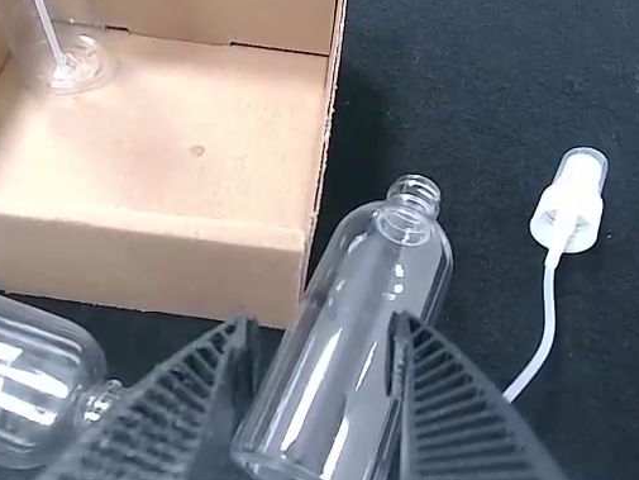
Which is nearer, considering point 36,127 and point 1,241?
point 1,241

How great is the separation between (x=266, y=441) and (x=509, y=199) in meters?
0.147

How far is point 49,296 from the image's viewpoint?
0.196m

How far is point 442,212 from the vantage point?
233 millimetres

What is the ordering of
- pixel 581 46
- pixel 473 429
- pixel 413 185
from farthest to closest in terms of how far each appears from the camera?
pixel 581 46 → pixel 413 185 → pixel 473 429

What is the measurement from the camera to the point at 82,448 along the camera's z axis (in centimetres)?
9.0

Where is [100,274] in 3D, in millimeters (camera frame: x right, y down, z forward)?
(-67, 10, 174)

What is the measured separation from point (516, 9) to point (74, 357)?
0.279 m

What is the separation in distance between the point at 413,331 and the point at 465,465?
4.0 cm

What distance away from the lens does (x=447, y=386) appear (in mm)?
110

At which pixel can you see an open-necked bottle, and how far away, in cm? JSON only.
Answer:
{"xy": [359, 341], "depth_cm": 16.2}

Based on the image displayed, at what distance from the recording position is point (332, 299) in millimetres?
169

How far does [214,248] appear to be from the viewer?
0.496 feet

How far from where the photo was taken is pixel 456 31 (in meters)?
0.298

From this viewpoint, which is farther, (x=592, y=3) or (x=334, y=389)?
(x=592, y=3)

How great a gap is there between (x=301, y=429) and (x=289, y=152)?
0.127 meters

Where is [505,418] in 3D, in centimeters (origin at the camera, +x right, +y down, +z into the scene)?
(3.2, 3.1, 10.2)

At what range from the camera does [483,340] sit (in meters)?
0.202
